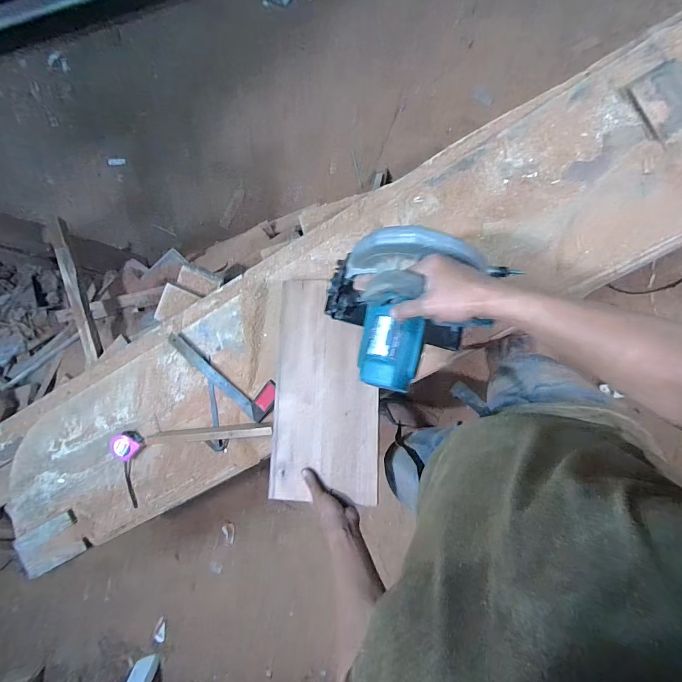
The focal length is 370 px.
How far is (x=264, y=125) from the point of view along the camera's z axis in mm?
1760

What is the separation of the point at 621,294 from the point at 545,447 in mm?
1362

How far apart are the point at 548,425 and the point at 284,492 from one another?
0.536 m

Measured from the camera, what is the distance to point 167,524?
5.540ft

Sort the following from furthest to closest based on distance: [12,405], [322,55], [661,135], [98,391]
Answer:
[322,55] → [12,405] → [98,391] → [661,135]

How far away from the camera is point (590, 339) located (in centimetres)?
35.8

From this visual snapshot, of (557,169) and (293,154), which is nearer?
(557,169)

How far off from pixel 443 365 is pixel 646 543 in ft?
2.133

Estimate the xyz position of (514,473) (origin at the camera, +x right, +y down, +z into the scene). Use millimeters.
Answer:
(154, 117, 330)

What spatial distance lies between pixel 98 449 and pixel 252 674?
137.1cm

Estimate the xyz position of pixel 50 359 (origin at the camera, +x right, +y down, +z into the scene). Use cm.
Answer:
(-117.3, 7.6, 150.5)

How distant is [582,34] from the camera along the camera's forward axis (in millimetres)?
1524

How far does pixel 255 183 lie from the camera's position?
1.827 metres

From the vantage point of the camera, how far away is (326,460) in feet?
2.472

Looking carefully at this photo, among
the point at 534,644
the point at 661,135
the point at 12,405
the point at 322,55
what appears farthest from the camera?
the point at 322,55

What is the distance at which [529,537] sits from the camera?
238mm

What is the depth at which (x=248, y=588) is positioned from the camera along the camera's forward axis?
1.669 meters

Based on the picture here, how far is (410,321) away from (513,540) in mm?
327

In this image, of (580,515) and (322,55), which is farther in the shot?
(322,55)

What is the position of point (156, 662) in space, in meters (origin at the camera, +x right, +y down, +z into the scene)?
(-0.852, 1.487, 1.722)

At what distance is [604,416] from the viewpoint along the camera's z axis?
501 mm

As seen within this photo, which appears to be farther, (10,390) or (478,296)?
(10,390)

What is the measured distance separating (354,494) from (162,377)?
0.568 meters
